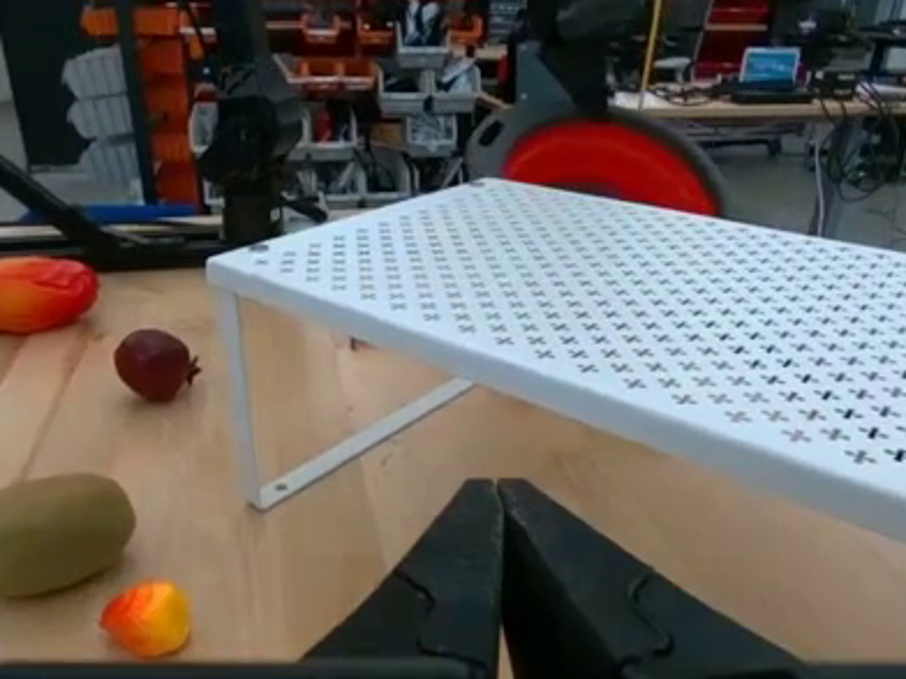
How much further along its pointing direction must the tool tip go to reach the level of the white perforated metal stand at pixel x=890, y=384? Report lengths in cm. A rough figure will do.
Around 12 centimeters to go.
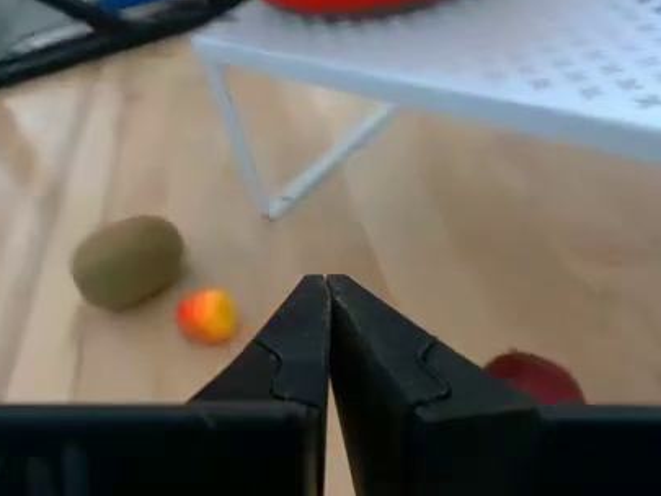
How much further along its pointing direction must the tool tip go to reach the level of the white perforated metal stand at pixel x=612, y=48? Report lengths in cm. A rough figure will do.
Around 9 centimeters to go.
